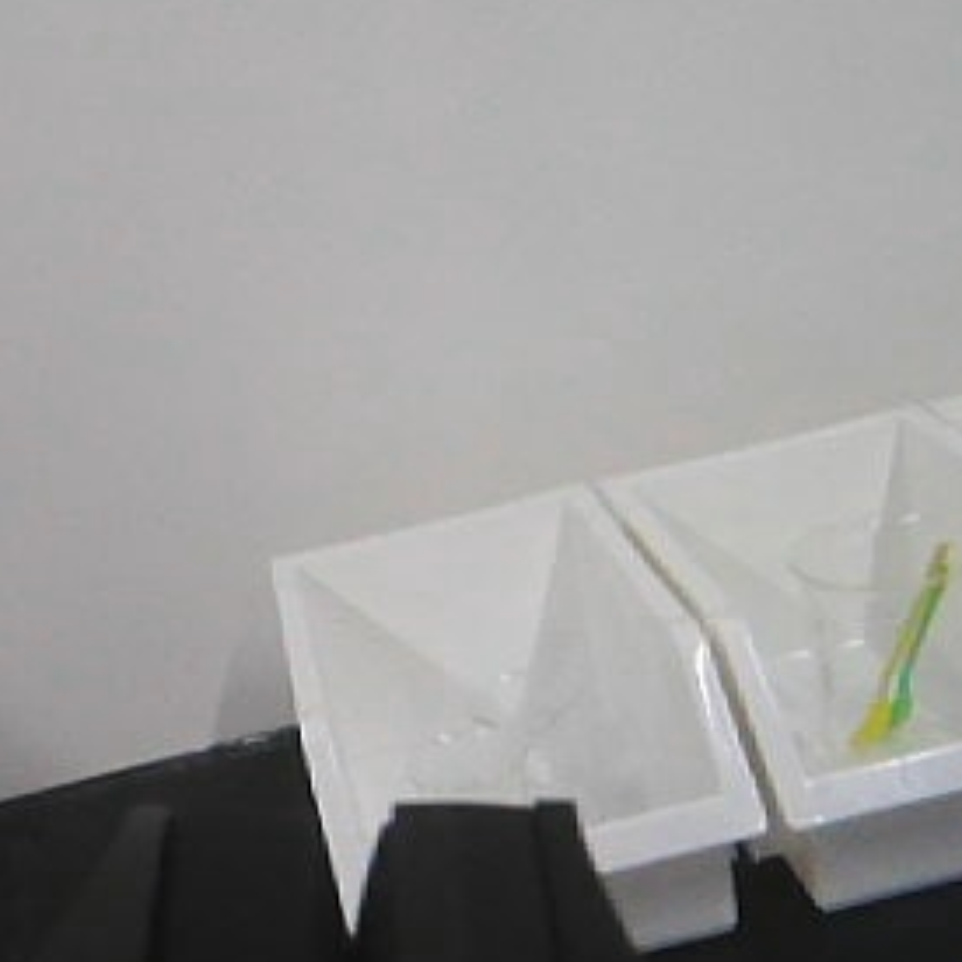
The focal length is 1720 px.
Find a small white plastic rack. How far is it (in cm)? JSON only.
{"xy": [501, 652], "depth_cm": 81.7}
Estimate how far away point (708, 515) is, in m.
0.803
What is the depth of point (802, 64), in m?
0.808
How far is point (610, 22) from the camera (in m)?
0.794
